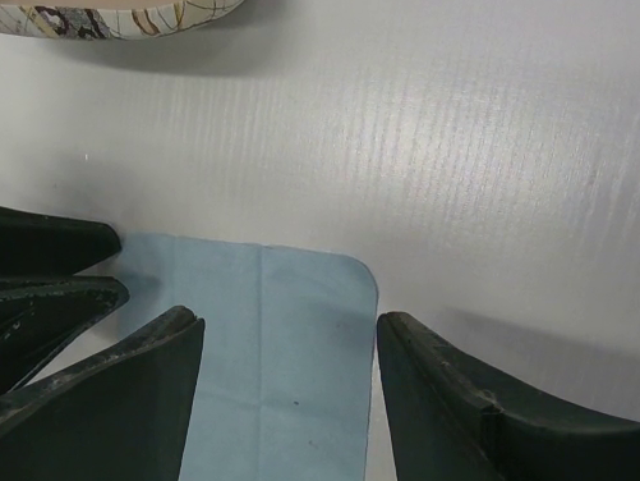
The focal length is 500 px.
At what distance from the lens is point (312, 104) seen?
19.6cm

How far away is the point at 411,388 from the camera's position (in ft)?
0.35

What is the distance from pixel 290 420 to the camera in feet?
0.68

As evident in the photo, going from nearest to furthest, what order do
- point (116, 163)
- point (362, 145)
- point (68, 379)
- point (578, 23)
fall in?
1. point (68, 379)
2. point (578, 23)
3. point (362, 145)
4. point (116, 163)

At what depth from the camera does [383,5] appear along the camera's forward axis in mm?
182

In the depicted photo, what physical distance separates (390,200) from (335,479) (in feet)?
0.37

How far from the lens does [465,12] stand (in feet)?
0.56

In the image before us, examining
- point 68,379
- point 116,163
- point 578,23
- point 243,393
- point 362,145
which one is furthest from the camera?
point 116,163

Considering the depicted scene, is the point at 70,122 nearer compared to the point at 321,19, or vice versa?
the point at 321,19

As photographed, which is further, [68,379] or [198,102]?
[198,102]

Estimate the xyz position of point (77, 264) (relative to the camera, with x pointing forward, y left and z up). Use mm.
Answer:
(240, 119, -12)

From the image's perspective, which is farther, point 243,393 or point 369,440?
point 243,393

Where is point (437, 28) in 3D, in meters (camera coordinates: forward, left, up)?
(0.174, -0.040, 0.072)

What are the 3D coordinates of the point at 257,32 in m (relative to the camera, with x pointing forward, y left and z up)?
(0.206, 0.026, 0.085)

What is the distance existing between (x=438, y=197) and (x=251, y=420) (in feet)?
0.41

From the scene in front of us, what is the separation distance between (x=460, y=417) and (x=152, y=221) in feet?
0.63

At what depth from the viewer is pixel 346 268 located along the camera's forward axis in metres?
0.19

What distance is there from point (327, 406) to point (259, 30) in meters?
0.15

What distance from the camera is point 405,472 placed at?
0.11 meters

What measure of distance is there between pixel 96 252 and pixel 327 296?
121 millimetres

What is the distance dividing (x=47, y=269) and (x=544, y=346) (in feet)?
0.71

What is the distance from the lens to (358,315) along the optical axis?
0.19 m

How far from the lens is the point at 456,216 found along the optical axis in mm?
174
